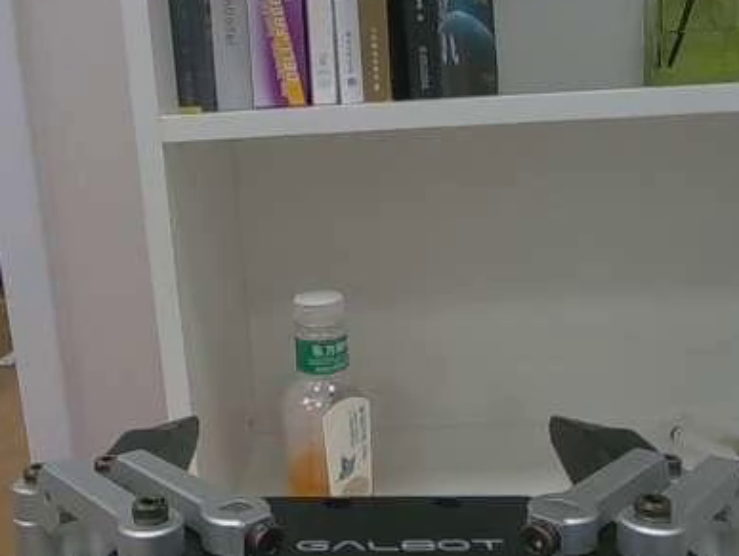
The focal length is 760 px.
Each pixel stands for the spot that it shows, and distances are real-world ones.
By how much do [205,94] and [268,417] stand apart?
295mm

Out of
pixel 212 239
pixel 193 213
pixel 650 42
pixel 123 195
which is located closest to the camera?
pixel 193 213

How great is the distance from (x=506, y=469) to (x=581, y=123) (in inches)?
12.29

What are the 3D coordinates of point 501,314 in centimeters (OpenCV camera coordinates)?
(12.7, 3.5, 73.8)

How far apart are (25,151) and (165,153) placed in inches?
12.09

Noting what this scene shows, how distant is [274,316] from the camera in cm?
74.1

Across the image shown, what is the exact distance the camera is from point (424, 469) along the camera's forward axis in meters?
0.687

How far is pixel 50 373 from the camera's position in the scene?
0.764m

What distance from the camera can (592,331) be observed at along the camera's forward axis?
2.430 ft

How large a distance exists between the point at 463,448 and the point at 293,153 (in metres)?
0.321

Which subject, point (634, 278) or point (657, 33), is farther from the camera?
point (634, 278)

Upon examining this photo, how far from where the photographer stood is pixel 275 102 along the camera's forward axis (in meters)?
0.532

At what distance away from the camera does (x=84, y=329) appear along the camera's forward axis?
0.756 metres

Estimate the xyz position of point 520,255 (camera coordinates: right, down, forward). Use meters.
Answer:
(0.143, -0.022, 0.725)

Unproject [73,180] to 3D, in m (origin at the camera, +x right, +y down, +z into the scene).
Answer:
(-0.288, -0.095, 0.720)

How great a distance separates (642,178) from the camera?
0.706 m

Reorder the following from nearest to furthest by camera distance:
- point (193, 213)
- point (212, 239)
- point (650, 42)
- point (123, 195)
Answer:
point (193, 213)
point (212, 239)
point (650, 42)
point (123, 195)

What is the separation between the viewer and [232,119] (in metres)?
0.475

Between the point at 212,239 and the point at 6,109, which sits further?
the point at 6,109

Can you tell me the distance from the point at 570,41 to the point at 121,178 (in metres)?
0.437

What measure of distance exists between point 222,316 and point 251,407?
14.8 cm

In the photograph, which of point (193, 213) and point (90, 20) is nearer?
point (193, 213)

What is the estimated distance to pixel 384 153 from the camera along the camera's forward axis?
2.311 feet
